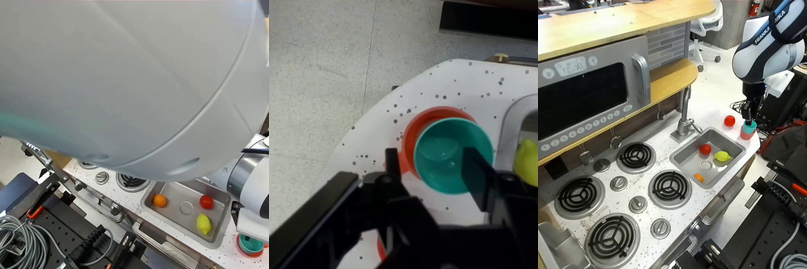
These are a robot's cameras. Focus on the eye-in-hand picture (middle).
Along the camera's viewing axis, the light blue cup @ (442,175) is 8.1 inches out.
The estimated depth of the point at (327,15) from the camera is 30.1 inches.
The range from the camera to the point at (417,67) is 30.8 inches.
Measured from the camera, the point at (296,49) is 30.4 inches away.
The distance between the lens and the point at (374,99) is 31.0 inches.
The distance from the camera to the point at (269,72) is 30.5 inches.
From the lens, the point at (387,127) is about 9.2 inches away.
